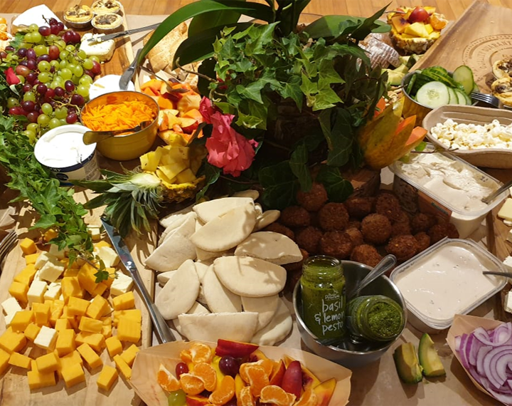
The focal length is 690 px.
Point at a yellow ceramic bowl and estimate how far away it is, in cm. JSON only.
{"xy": [126, 140], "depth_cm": 101.1}
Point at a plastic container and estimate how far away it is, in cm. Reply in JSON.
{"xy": [439, 198], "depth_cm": 92.9}
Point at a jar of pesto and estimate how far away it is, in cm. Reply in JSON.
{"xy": [323, 297], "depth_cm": 78.6}
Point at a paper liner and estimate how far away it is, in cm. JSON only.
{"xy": [172, 358], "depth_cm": 80.3}
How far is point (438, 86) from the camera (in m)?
1.081
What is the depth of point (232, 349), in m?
0.796
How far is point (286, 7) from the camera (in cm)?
91.1
